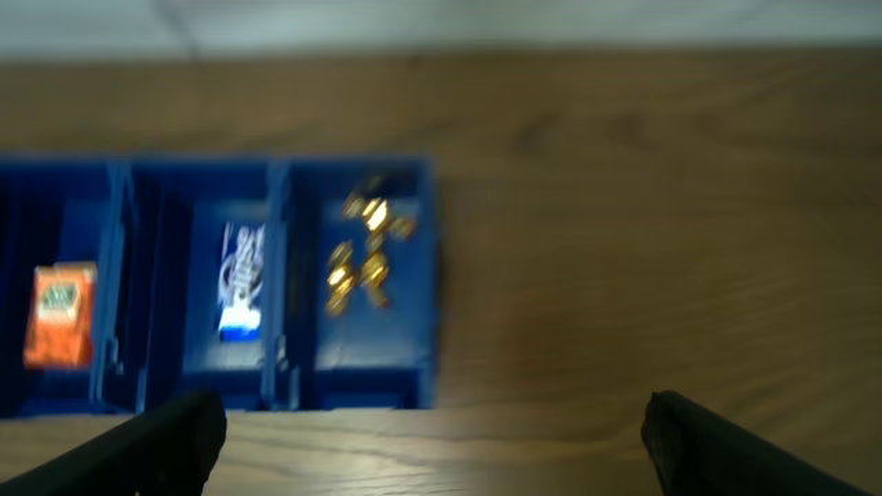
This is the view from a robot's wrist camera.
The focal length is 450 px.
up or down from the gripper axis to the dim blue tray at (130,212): down
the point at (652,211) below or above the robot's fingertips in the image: above
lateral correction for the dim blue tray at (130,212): left
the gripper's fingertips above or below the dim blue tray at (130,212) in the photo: below
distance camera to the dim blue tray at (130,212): 28.3 centimetres
